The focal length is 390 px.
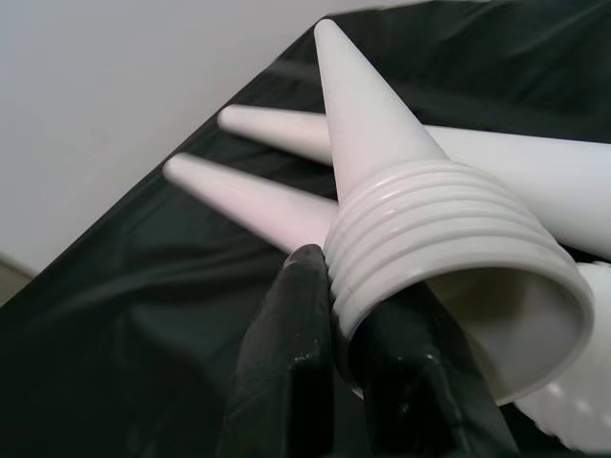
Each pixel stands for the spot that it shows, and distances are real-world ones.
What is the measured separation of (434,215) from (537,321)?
1.25 inches

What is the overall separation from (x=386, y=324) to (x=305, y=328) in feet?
0.04

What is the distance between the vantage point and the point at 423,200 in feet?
0.22

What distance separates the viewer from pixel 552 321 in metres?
0.07

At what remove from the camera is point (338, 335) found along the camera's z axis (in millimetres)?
66

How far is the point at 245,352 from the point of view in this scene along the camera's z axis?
0.06 metres

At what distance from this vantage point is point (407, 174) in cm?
7.3

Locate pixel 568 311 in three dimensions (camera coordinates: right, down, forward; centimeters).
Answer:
(4.6, 1.5, 6.7)

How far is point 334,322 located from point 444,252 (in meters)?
0.02

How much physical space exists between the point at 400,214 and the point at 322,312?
22 millimetres

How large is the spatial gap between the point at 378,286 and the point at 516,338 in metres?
0.04

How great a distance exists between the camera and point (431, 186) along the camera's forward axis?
6.9 centimetres

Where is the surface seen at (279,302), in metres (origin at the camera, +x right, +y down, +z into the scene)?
(-0.004, 0.013, 0.064)

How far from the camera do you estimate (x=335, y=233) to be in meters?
0.08

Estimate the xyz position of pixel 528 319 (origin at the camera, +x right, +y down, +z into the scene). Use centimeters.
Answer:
(4.3, 1.8, 7.5)

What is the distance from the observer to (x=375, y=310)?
0.06m

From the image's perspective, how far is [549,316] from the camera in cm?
7.1

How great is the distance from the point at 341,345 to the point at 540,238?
0.04 m
